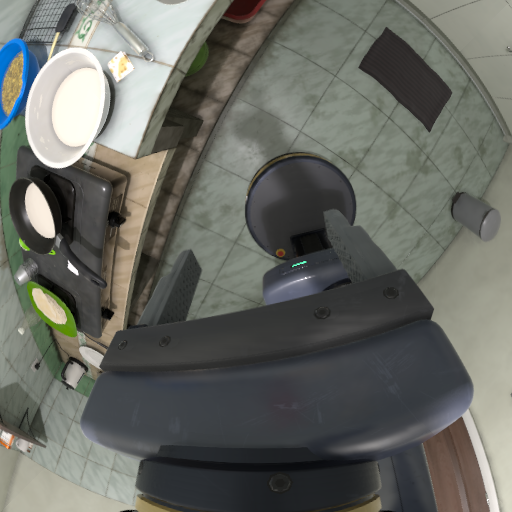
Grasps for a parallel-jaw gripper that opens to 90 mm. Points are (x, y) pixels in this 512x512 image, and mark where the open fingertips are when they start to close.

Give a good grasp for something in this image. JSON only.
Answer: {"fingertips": [[125, 47], [141, 31]]}

